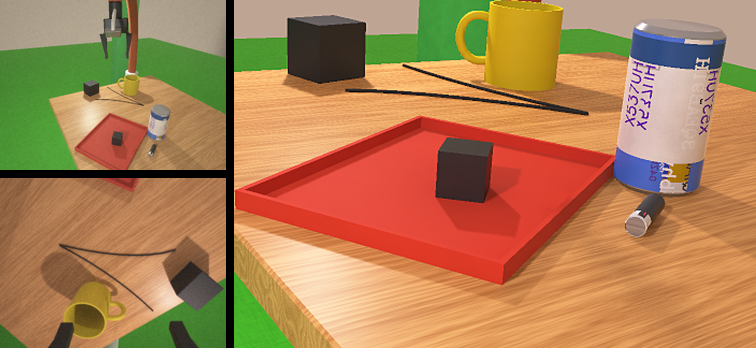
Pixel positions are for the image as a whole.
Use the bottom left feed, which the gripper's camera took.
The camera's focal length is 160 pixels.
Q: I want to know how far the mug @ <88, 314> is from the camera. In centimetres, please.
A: 38.9
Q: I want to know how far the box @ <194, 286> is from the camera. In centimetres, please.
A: 29.2
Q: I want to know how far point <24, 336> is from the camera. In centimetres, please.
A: 45.7
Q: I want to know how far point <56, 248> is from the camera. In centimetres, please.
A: 36.4
